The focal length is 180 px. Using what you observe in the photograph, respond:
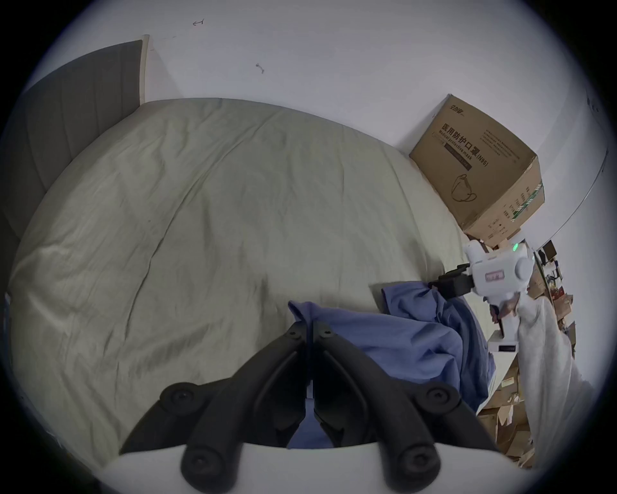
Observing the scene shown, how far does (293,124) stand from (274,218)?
0.462 metres

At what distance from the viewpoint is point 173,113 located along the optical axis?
40.2cm

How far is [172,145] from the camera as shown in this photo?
1.000ft

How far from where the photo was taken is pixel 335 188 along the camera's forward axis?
0.382 m

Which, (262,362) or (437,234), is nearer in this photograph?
(262,362)

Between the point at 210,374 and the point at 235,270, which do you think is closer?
the point at 210,374

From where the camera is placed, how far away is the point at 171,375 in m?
0.122

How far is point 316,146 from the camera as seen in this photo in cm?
48.3

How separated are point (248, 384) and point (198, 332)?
0.150 meters

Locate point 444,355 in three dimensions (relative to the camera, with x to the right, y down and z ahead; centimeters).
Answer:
(21.2, 16.8, 20.0)

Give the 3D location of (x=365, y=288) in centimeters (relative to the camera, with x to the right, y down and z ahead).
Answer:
(8.6, 6.1, 26.4)

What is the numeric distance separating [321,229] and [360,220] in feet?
0.316

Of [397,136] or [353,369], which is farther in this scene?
[397,136]

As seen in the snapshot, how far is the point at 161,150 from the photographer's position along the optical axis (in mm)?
286

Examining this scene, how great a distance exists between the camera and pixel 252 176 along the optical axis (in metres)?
0.319

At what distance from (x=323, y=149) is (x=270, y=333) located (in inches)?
19.44

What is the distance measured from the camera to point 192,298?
176 millimetres

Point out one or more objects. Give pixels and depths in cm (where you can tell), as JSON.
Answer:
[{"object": "green bedsheet", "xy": [206, 214], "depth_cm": 24.1}, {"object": "white wall", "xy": [334, 50]}, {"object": "blue shirt", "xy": [393, 344], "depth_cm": 19.5}, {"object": "cardboard box", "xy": [480, 167]}]
